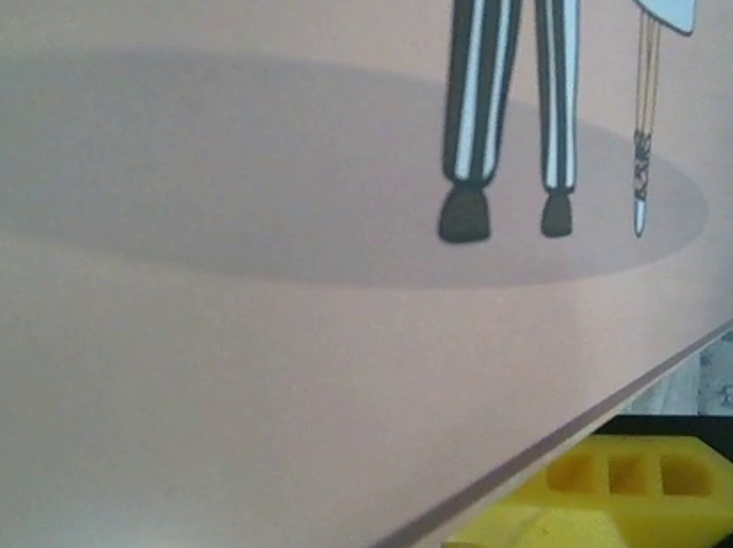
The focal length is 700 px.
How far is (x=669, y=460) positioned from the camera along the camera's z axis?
146 mm

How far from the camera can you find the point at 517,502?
0.466 feet

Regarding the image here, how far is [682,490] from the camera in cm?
14.6

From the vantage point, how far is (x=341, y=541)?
0.064 metres

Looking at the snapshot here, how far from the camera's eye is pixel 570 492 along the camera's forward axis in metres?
0.144

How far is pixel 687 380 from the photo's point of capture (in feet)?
1.764

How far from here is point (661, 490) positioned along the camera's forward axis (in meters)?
0.143
